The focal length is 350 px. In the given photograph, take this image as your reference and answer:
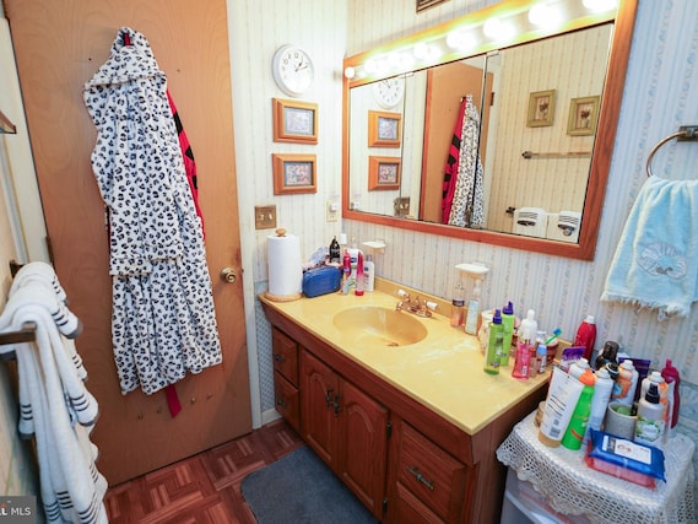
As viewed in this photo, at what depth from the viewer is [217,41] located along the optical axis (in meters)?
1.56

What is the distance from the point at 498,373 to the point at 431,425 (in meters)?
0.31

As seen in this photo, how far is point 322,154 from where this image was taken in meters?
2.02

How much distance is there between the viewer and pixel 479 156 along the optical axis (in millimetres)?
1501

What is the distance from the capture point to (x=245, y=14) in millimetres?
1653

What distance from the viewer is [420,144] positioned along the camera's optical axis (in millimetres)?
1775

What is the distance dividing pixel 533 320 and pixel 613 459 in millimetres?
440

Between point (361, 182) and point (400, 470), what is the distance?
57.3 inches

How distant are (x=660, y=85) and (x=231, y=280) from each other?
178cm

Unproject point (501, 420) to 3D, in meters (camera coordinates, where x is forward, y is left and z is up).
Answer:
(1.08, -0.46, -0.48)

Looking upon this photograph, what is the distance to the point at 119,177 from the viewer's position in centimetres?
136

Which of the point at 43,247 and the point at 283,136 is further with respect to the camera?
the point at 283,136

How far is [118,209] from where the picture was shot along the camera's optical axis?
4.53ft

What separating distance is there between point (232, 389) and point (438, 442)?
125 cm

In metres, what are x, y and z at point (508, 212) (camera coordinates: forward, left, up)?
(1.41, -0.63, 0.19)

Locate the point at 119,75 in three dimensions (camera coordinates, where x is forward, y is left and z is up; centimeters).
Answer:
(132, 87, 70)

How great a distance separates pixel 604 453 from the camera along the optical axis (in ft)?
3.03

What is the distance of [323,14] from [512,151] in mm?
1277

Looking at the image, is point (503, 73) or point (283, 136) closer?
point (503, 73)

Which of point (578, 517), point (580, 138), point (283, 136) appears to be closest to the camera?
point (578, 517)

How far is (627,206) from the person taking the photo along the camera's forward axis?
111 centimetres

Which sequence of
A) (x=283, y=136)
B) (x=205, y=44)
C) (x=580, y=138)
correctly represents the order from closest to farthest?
(x=580, y=138), (x=205, y=44), (x=283, y=136)

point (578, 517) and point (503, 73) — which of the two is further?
point (503, 73)
